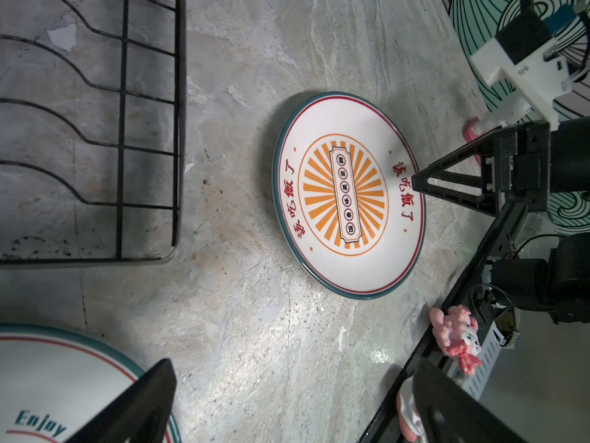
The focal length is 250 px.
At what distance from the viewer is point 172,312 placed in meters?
0.180

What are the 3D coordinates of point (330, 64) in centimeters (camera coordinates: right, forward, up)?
(4.1, 29.4, 17.0)

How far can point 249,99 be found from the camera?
9.33 inches

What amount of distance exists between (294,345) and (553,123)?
276mm

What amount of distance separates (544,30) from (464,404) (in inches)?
10.66

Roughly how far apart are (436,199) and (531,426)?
370mm

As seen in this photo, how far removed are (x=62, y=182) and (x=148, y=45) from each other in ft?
0.387

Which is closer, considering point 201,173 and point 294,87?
point 201,173

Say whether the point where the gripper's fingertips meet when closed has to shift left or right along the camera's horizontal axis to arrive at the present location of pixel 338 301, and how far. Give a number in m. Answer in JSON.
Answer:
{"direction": "right", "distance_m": 0.045}

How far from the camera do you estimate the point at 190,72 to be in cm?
21.3

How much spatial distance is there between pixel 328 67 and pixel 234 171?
6.76 inches

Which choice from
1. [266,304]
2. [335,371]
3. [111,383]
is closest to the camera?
[111,383]

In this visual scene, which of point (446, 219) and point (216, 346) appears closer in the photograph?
point (216, 346)

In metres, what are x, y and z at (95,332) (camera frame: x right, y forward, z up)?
(-0.128, 0.158, -0.067)

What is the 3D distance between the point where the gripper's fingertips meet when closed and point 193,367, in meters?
0.125

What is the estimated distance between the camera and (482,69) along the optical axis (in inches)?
8.72

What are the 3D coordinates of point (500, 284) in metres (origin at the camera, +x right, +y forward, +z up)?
(0.280, 0.337, -0.080)

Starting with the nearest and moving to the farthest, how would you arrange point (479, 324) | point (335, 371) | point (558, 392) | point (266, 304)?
point (266, 304), point (335, 371), point (479, 324), point (558, 392)

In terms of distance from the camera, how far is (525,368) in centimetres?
39.9

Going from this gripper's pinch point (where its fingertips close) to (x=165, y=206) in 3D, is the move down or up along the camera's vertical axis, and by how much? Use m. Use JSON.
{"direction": "up", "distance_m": 0.063}

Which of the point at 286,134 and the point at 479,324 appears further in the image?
the point at 479,324

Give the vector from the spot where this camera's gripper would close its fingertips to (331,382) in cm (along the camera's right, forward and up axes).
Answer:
(3.6, 14.1, -9.0)

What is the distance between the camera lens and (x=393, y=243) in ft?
0.948

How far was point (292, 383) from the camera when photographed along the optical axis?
0.707 feet

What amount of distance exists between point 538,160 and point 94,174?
0.324 metres

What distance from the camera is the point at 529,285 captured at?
0.311 metres

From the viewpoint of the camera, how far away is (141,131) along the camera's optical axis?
187 mm
